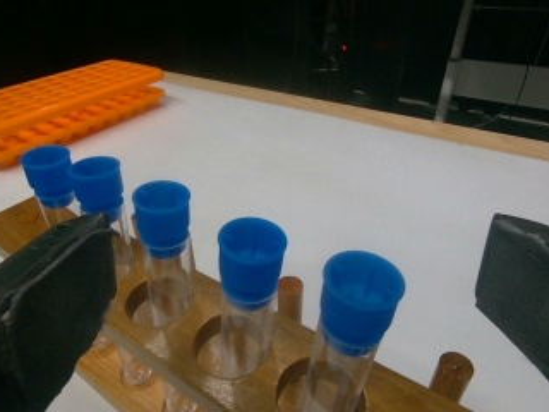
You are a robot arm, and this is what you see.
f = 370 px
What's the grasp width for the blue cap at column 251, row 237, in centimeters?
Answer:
Approx. 1.4 centimeters.
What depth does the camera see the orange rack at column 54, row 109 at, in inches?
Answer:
Approx. 16.0 inches.
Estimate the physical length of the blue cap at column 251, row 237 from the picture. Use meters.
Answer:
Approx. 0.023 meters.
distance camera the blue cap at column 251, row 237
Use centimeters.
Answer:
Approx. 9.1 centimeters.
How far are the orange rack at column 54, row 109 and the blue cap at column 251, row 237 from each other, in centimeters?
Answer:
Approx. 40.1 centimeters.
